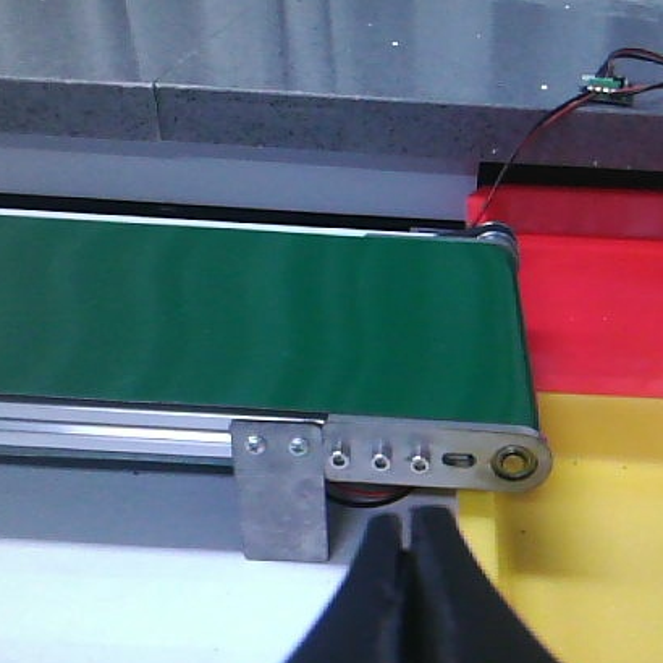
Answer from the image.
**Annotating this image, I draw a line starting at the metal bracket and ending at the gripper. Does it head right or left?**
right

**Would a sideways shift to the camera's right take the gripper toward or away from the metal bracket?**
away from

